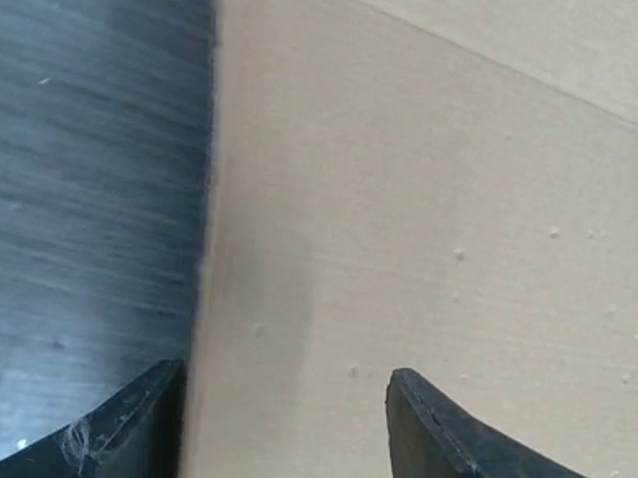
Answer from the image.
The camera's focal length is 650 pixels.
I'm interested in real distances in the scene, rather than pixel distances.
<question>Checking: how far is the spot at pixel x=339, y=161 from the spot at pixel x=175, y=48?</question>
<answer>About 6.3 centimeters.</answer>
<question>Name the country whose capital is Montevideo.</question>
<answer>Uruguay</answer>
<question>The spot at pixel x=17, y=350 is how far from the camera?</question>
<answer>About 18.2 centimeters.</answer>
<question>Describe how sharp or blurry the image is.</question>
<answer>Somewhat soft and blurry</answer>
<question>What is the depth value of the cardboard at x=454, y=196?</question>
<answer>About 24.0 centimeters.</answer>
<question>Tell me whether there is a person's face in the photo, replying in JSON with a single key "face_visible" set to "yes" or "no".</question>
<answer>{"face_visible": "no"}</answer>
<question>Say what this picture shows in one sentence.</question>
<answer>A close-up view shows a flat tan cardboard-like surface with a few small bumps, beside a dark streaked surface, with two dark gripper fingers at the bottom edge.</answer>
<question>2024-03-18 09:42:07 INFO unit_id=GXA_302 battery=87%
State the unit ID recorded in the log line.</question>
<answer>The unit ID is GXA_302.</answer>
<question>Please estimate how far the spot at pixel x=155, y=452 lies from the cardboard at x=454, y=196.</question>
<answer>About 16.0 centimeters.</answer>
